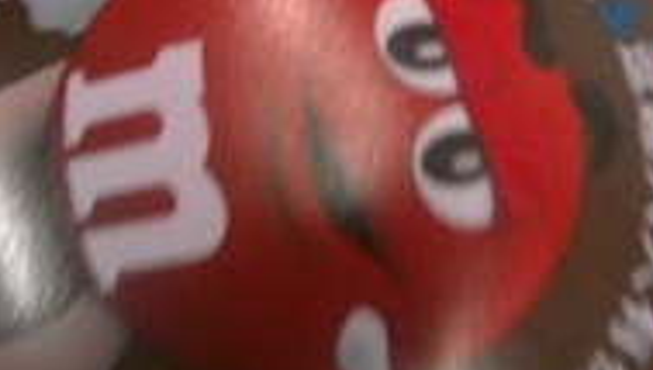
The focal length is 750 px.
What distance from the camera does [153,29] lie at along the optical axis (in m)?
0.050

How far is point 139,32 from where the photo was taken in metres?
0.050

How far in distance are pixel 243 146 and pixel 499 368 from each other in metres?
0.021

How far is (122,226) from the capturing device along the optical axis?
4.7cm

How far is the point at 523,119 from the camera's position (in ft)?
0.172

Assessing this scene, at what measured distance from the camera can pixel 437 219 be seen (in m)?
0.050

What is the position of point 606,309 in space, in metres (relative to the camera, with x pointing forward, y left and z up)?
(0.051, -0.018, -0.008)

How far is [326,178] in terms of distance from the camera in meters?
0.049

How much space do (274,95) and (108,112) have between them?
0.44 inches

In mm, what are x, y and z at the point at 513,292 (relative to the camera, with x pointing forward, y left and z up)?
(50, -12, -7)

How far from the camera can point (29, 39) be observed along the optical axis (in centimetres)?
5.0

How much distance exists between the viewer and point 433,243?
4.9 cm

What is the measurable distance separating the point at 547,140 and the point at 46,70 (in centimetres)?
3.4

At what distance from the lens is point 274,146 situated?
49mm

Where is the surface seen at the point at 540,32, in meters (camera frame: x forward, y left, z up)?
(0.054, -0.015, 0.011)
